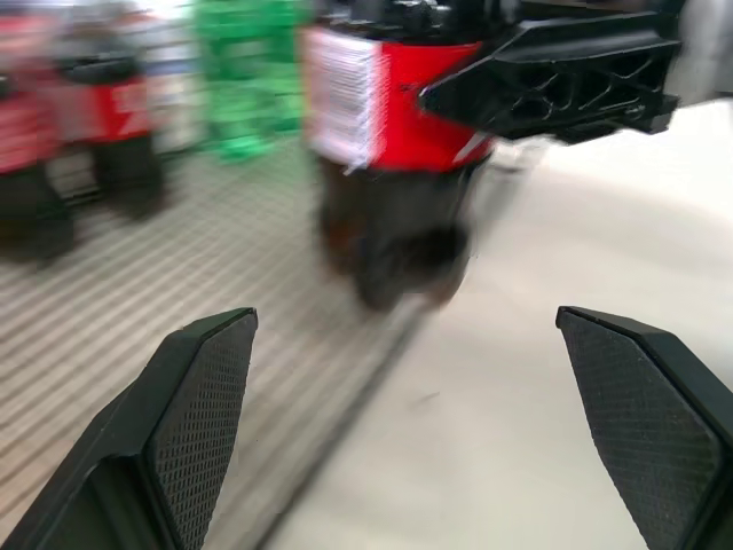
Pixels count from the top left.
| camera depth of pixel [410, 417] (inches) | 8.6 |
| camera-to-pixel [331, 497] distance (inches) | 7.4 |
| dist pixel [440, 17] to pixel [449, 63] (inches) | 0.6 |
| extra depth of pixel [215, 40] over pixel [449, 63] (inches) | 8.3 |
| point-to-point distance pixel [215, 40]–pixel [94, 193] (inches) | 5.4 |
